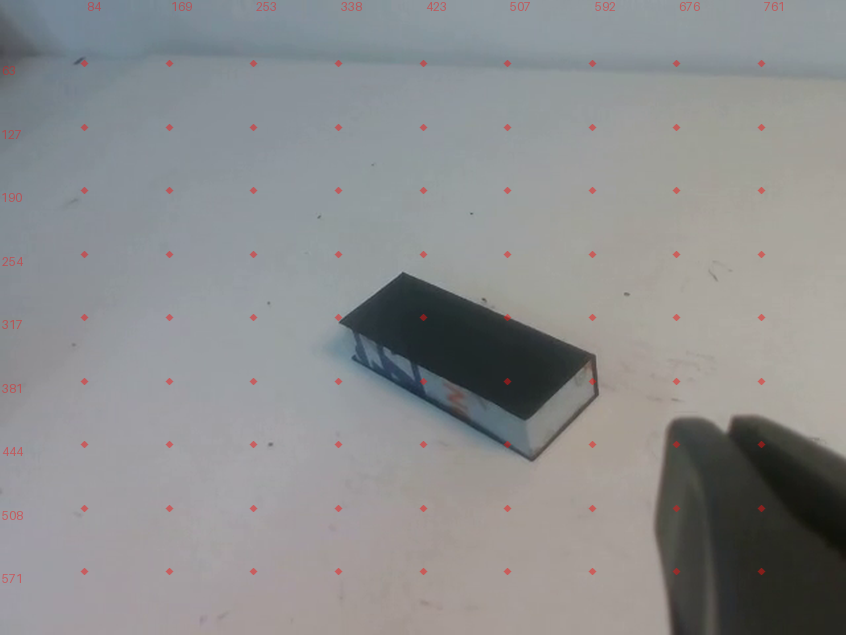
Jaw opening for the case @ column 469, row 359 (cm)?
7.4 cm.
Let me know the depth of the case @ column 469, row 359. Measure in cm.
51.1 cm.
